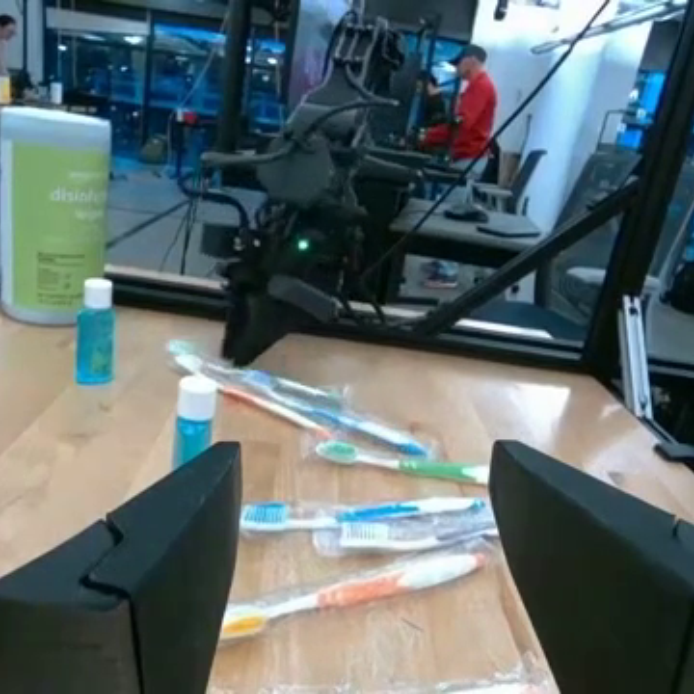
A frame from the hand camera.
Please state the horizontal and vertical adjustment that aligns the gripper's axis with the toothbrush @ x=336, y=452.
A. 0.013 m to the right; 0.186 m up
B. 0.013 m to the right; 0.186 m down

B

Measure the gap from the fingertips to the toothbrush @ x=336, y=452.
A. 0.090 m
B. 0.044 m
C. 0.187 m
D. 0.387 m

D

